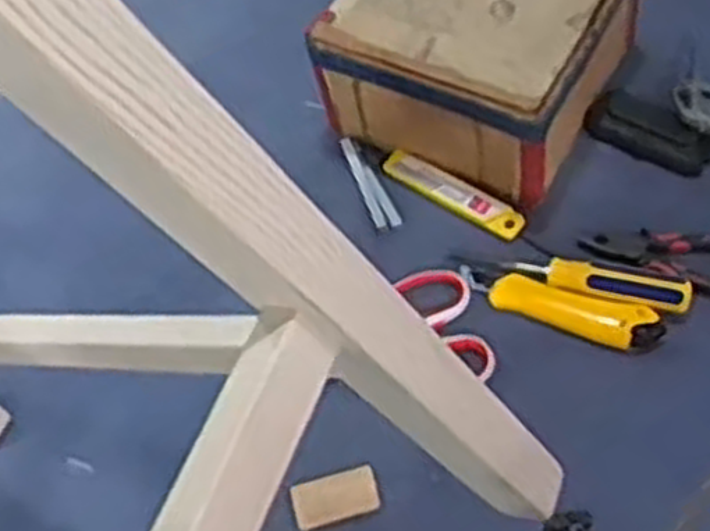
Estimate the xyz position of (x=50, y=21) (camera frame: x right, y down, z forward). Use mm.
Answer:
(-94, -76, 339)

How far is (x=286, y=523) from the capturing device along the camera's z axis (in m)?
0.804

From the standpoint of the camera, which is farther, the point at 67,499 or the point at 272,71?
the point at 272,71

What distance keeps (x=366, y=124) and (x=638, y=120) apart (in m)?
0.238

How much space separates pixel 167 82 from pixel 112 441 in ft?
1.753

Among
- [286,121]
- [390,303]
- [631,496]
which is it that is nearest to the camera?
[390,303]

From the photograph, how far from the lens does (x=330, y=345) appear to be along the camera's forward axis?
43.7 centimetres

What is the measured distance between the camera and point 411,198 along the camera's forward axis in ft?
3.072

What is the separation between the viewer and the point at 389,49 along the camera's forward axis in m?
0.856

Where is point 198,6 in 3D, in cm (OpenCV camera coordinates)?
(-16.8, -27.9, 116.4)

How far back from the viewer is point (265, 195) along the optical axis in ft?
1.329

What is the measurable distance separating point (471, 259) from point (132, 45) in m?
0.565

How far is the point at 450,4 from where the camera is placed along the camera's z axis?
0.883 metres

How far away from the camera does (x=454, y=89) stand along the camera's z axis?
0.845 metres

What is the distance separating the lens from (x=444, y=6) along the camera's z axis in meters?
0.881

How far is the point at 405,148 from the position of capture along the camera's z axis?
941 millimetres

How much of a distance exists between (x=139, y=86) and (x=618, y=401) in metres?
0.554

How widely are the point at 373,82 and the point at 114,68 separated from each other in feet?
1.791

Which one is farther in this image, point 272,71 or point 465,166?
point 272,71

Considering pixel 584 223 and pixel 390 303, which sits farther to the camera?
pixel 584 223

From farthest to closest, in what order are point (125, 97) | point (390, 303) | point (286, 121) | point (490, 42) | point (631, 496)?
point (286, 121) > point (490, 42) > point (631, 496) > point (390, 303) > point (125, 97)

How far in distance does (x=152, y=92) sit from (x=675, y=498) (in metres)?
0.551

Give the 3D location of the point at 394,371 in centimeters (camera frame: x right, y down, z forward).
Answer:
(1.7, 4.4, 45.7)
